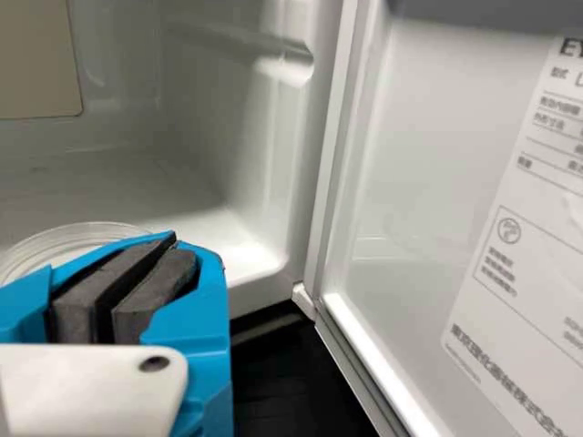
1. Where in the image do you see the chamber floor, and how far from the camera (in centimetres)?
(218, 228), 35 cm
2. Which is farther from the spot the photo was taken from, the point at (547, 108) or the point at (358, 214)?
the point at (358, 214)
3. Quick one: depth of the point at (317, 107)? Round it.
It's roughly 25 cm from the lens.
